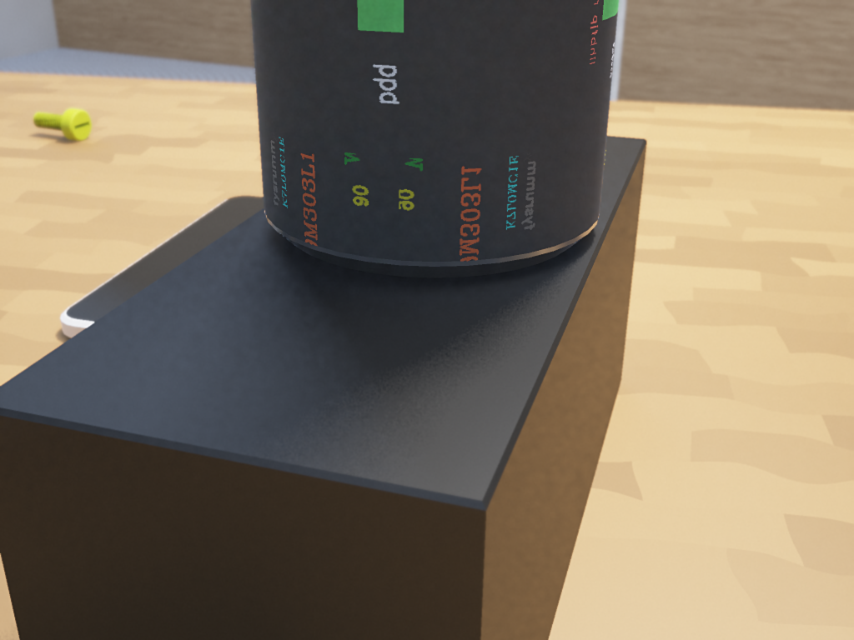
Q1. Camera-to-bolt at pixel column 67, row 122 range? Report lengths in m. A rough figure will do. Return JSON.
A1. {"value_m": 0.58}

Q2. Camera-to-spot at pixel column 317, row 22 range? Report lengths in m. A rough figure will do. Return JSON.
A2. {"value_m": 0.17}

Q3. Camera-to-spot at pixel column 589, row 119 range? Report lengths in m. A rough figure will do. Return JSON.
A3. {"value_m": 0.19}

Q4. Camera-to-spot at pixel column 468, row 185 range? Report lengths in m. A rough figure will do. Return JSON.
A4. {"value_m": 0.18}

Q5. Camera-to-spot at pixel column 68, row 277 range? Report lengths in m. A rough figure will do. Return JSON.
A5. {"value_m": 0.40}

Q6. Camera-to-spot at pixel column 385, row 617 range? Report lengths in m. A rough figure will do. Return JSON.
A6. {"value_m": 0.13}

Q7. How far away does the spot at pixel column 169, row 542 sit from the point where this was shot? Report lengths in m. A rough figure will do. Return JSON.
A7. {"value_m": 0.14}

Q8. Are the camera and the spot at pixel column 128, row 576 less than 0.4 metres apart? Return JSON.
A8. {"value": true}

